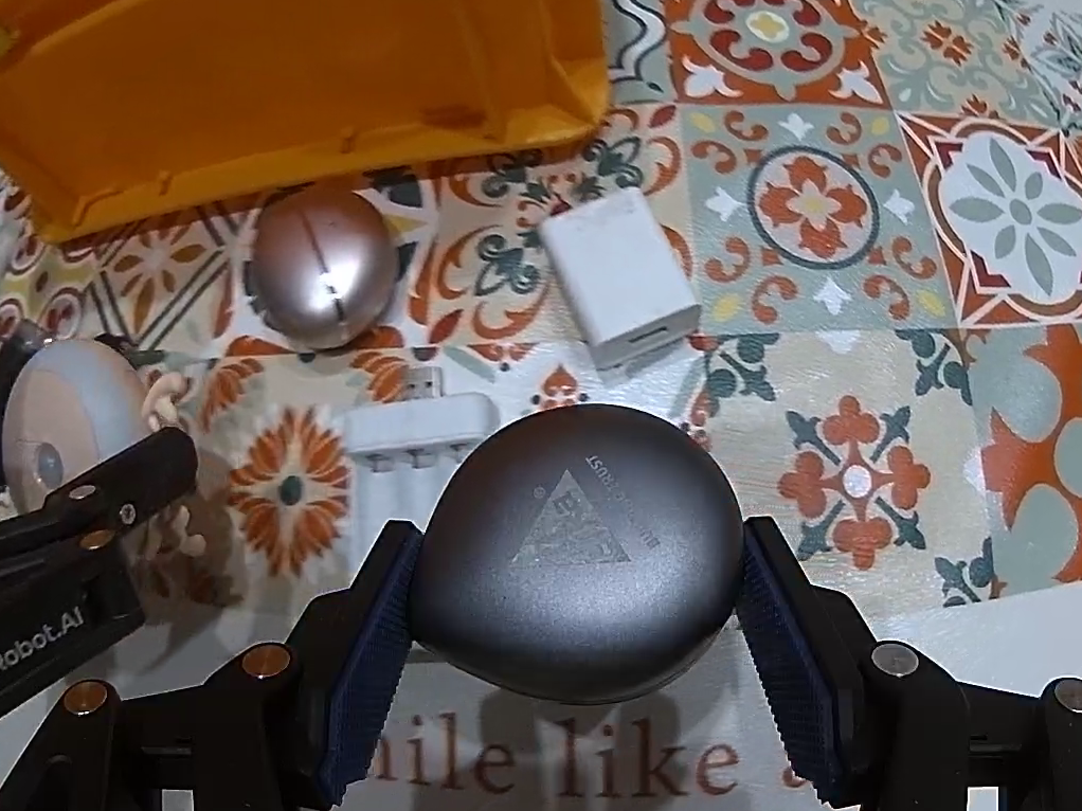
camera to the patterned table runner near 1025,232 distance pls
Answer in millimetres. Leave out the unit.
211
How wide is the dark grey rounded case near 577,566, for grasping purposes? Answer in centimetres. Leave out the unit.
5.1
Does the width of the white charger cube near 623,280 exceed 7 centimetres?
No
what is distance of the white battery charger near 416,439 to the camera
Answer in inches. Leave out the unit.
7.5
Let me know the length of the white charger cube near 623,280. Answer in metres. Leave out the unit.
0.054
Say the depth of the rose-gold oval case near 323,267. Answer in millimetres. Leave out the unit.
199
